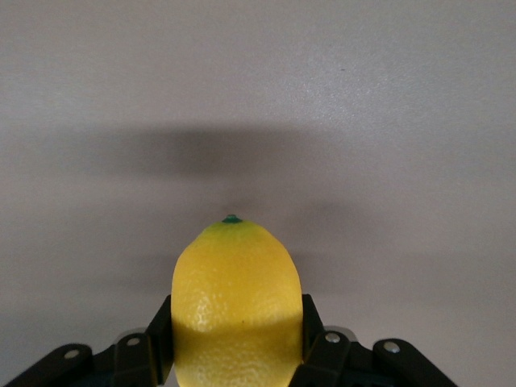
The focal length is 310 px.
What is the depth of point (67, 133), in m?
0.20
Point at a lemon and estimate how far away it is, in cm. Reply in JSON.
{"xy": [237, 304], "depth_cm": 11.9}
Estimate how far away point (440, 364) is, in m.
0.22
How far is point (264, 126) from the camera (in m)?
0.19
